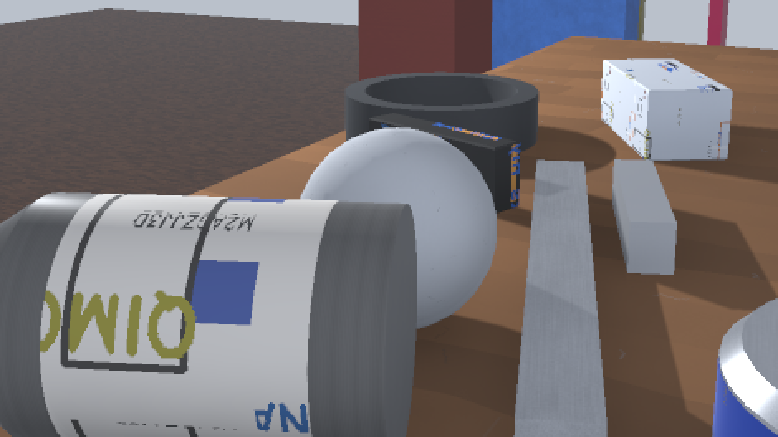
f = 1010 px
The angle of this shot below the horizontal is 19 degrees.
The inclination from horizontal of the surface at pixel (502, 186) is 90 degrees.
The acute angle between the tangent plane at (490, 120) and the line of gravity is 0 degrees.
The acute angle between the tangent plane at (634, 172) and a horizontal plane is 0 degrees.
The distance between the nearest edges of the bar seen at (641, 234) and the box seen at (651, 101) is 2.5 inches.
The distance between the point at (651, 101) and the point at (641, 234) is 5.6 inches.
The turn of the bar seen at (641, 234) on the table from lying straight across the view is 81 degrees.
